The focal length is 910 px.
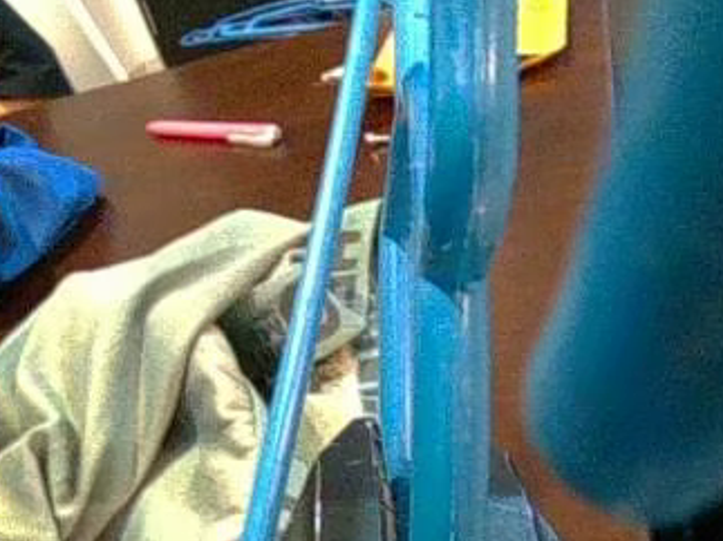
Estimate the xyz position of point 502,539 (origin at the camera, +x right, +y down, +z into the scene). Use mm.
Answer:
(12, 24, 81)

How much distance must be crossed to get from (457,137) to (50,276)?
441mm

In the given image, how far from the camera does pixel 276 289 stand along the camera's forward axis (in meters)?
0.29

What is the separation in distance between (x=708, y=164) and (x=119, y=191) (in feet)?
1.65

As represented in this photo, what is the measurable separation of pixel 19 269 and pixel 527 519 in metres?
0.43

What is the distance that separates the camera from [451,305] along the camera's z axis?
0.07 metres

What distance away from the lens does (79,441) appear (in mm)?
259

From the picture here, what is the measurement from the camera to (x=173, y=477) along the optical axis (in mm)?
247

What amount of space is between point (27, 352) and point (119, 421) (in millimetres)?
57

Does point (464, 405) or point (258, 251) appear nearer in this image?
point (464, 405)

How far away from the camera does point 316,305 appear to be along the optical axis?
0.416ft

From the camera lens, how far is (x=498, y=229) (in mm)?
67

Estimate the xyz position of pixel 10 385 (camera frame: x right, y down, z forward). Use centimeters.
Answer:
(-11.3, 3.7, 28.8)

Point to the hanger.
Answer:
(437, 226)

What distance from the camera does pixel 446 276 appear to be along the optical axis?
0.215 ft

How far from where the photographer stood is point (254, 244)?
1.009 feet
